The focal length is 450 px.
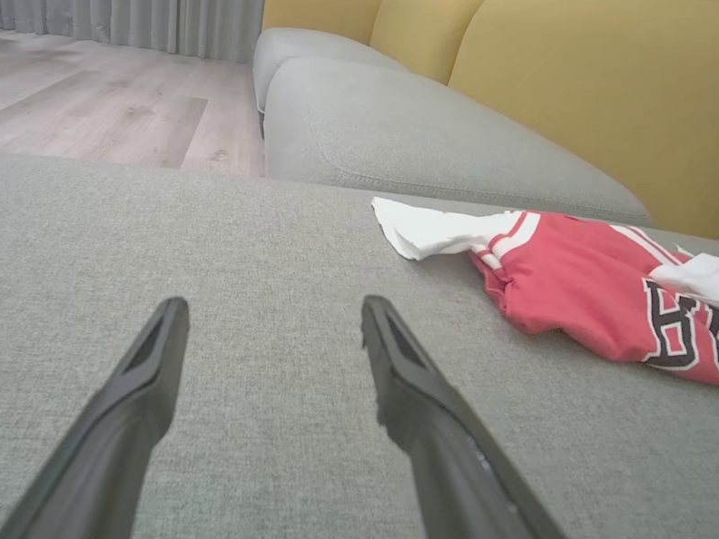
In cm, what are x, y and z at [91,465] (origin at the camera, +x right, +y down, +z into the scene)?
(-3.7, 2.7, 5.5)

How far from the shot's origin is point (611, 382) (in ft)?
0.833

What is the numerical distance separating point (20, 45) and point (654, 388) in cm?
349.9

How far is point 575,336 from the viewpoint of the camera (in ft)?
0.857

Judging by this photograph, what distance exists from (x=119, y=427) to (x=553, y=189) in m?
0.736

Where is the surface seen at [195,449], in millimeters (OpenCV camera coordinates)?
(-61, 68, 158)

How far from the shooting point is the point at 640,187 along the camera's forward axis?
2.819ft

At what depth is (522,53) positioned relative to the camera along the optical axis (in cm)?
124.6

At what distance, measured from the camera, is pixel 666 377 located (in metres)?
0.270

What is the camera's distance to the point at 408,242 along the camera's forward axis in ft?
1.027

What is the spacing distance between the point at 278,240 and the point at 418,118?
2.001ft

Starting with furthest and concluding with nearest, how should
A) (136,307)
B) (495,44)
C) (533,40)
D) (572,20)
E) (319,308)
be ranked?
1. (495,44)
2. (533,40)
3. (572,20)
4. (319,308)
5. (136,307)

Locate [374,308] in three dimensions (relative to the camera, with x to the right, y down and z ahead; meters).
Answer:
(0.003, 0.009, 0.105)

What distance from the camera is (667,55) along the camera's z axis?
0.841 metres

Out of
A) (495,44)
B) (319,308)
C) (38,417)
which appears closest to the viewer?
(38,417)

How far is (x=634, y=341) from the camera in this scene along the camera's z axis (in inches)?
10.39

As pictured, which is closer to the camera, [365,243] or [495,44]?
[365,243]

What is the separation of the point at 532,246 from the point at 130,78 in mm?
2569

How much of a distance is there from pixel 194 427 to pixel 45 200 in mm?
223

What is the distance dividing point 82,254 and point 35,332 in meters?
0.068

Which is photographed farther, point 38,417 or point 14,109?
point 14,109

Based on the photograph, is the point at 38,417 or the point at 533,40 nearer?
the point at 38,417

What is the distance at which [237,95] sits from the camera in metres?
2.341
